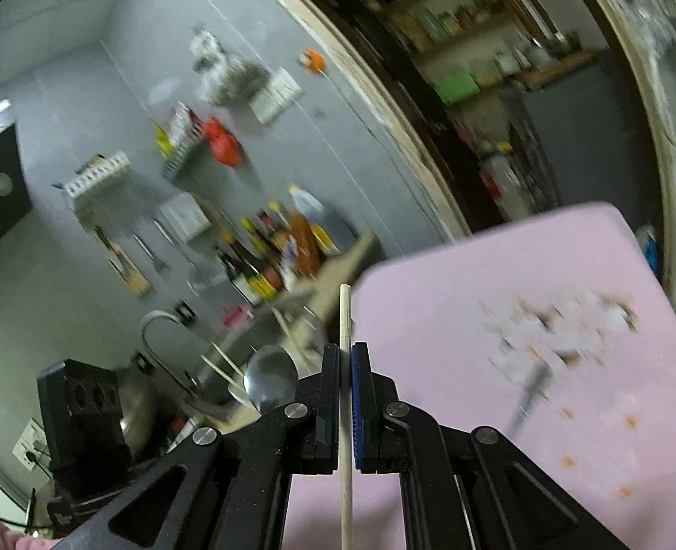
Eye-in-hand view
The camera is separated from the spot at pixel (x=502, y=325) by 32.6 centimetres.
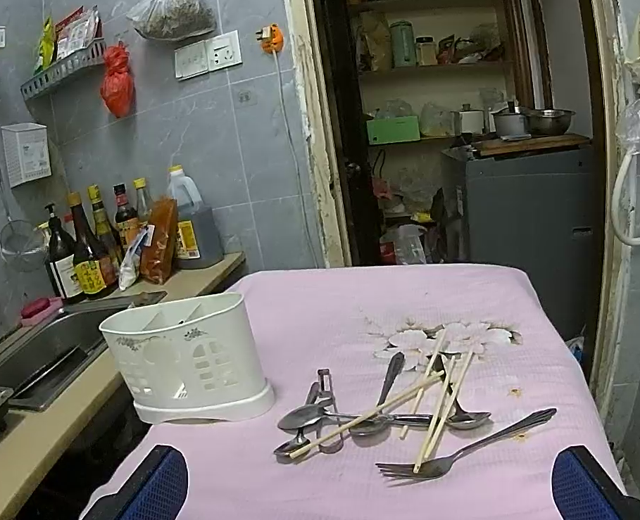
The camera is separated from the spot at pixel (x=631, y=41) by 71.1 centimetres.
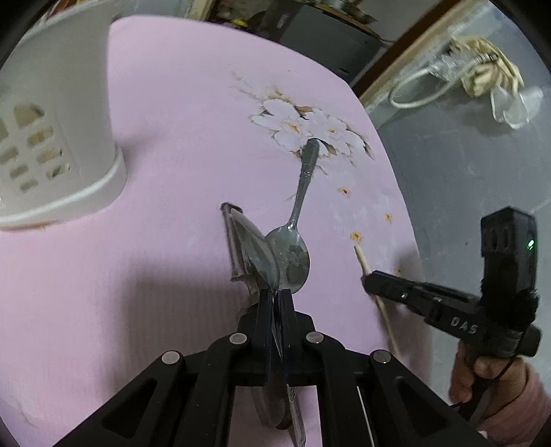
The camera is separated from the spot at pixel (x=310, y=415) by 10.6 centimetres.
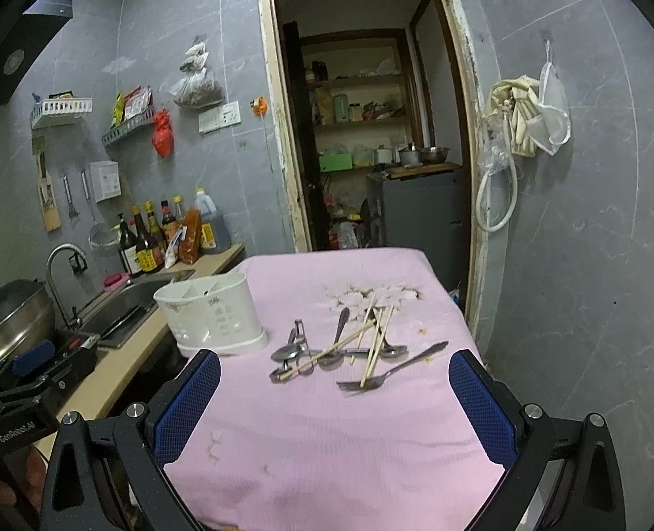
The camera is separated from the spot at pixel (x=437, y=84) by 138.8 centimetres.
